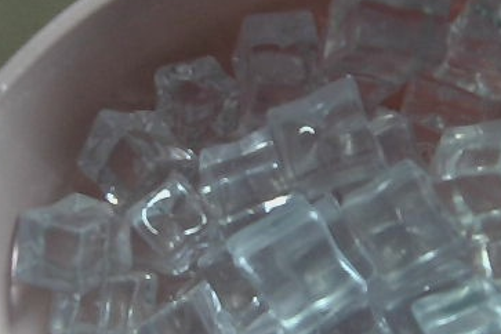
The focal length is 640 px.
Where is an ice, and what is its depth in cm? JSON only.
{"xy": [196, 95], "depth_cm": 17.8}
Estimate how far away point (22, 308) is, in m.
0.174
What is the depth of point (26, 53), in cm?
12.4
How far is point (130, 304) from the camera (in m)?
0.178
